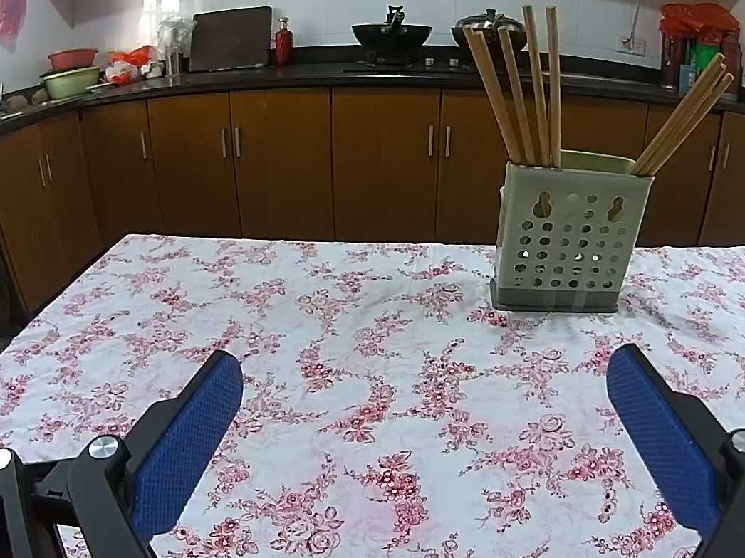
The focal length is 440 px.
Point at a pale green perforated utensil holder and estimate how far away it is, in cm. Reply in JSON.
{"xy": [570, 220], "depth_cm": 36.9}
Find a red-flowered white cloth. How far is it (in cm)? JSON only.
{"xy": [424, 487], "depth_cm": 22.7}
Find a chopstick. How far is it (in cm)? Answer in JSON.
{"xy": [503, 117], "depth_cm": 32.9}
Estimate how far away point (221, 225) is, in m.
1.605
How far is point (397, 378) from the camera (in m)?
0.317
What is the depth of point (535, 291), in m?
0.403
